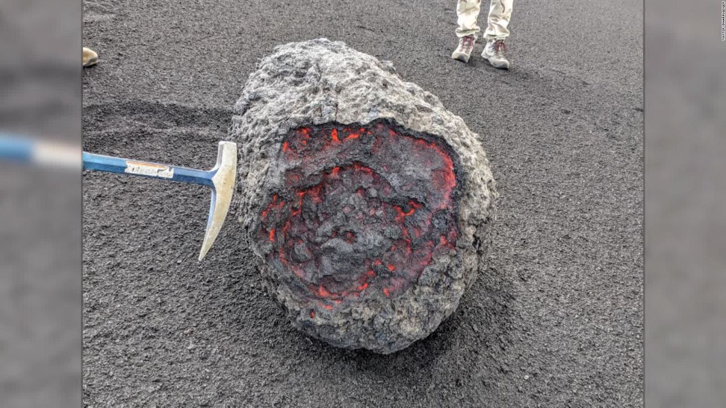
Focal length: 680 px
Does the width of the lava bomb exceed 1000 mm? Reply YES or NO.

NO

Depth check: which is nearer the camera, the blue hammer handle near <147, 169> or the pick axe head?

the blue hammer handle

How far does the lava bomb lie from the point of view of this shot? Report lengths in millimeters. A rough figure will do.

1230 mm

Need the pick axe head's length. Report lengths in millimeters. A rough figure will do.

196 mm

